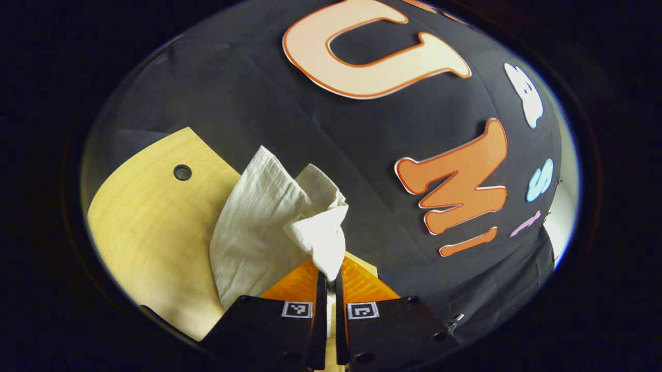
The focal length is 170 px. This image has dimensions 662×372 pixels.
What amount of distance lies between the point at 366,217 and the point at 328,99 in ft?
1.333

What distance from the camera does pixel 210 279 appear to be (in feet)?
0.823

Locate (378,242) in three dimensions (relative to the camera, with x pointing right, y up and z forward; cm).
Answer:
(20.1, -25.1, 62.9)

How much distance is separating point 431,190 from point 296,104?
0.397 meters

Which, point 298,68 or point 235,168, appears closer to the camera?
point 298,68

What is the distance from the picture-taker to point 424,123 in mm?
264

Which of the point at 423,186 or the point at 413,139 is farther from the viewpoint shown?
the point at 423,186

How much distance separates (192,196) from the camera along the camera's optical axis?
33.2cm

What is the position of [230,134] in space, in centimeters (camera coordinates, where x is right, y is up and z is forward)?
(-27.5, 17.4, 38.0)

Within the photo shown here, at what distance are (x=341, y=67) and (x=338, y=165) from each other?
10.02 inches

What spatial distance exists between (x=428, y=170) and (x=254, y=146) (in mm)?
443

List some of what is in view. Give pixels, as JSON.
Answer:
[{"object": "table", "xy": [150, 222]}, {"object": "white trousers", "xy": [269, 217]}]

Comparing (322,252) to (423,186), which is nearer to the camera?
(322,252)

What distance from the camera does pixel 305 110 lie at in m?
0.308

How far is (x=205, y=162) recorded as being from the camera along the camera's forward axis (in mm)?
418

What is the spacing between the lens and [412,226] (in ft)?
1.625

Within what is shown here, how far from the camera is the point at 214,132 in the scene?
38.0cm

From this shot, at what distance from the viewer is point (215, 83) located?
258 millimetres
